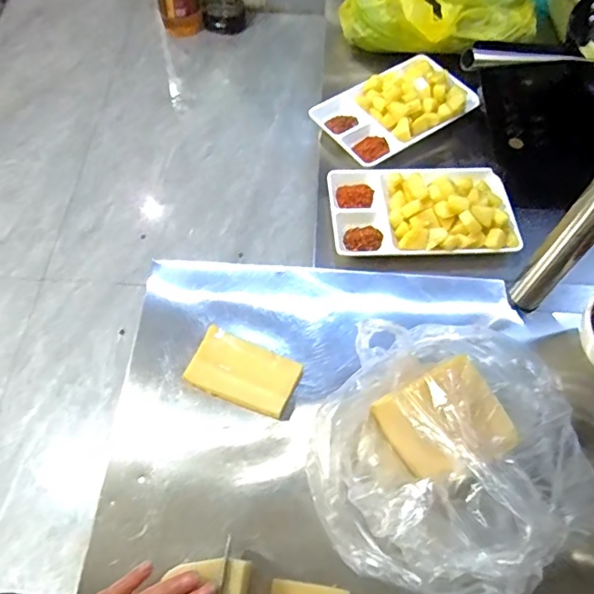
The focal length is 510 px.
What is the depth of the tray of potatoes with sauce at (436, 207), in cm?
67.0
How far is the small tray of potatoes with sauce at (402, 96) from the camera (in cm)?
76.7
